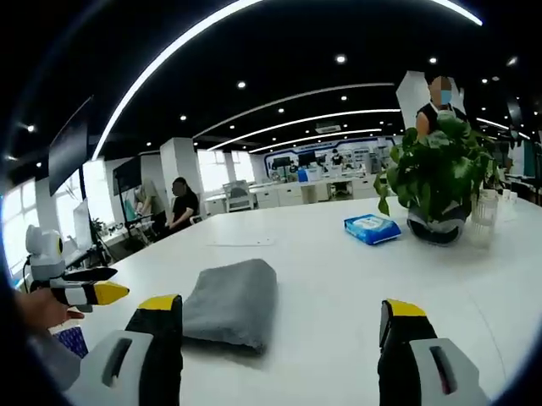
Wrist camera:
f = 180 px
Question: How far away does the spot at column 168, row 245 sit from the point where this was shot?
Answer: 72.2 cm

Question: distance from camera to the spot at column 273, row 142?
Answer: 572.5 cm

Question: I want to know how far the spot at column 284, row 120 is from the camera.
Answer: 462.3 cm

